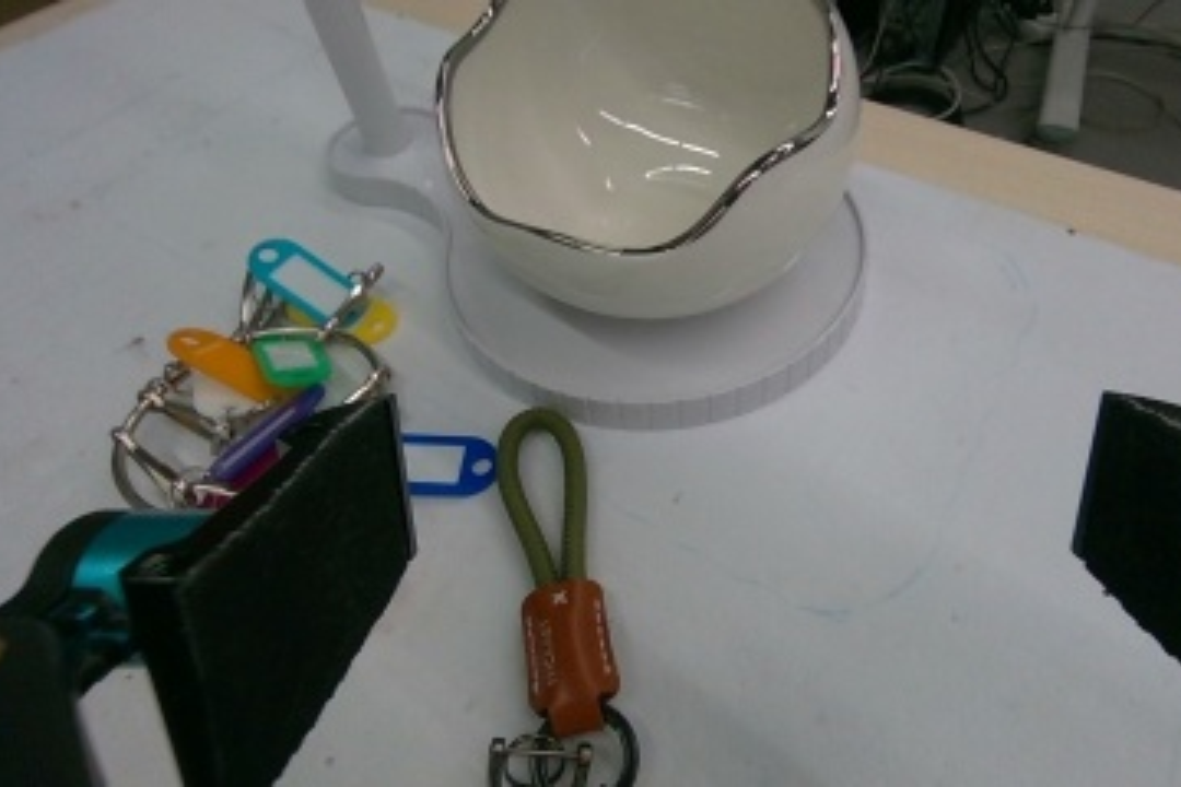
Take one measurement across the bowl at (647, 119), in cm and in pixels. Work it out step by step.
True span ≈ 12.2 cm
Edge pixels: (447, 159), (851, 159)
Apparent span = 851 - 447 = 404 px
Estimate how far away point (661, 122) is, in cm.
27.3
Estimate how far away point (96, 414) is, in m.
0.260
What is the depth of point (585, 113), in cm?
26.6
